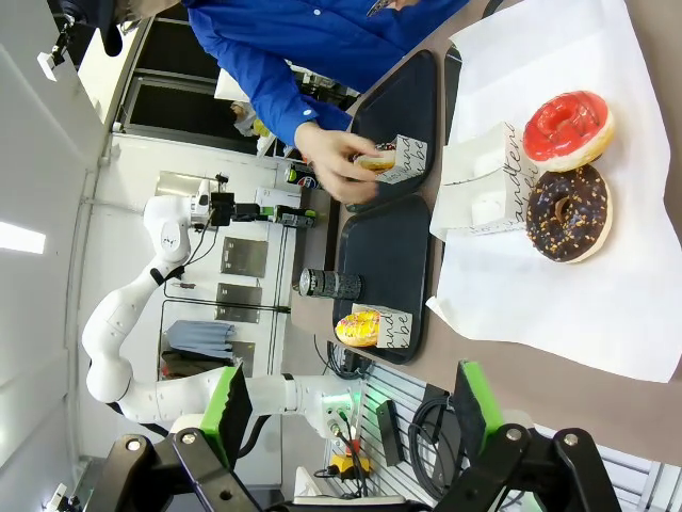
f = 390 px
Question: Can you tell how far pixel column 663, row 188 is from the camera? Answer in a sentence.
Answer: Measured from the camera, pixel column 663, row 188 is 0.2 metres away.

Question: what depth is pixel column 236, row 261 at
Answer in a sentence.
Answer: The camera sees pixel column 236, row 261 at a depth of 4.2 metres.

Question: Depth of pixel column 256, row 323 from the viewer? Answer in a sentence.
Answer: The camera is separated from pixel column 256, row 323 by 4.2 metres.

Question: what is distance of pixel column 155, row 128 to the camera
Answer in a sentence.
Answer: Pixel column 155, row 128 appears at a camera distance of 3.9 metres.

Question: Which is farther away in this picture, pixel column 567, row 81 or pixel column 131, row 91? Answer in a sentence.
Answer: When pixel column 567, row 81 and pixel column 131, row 91 are compared by camera distance, the farther is pixel column 131, row 91.

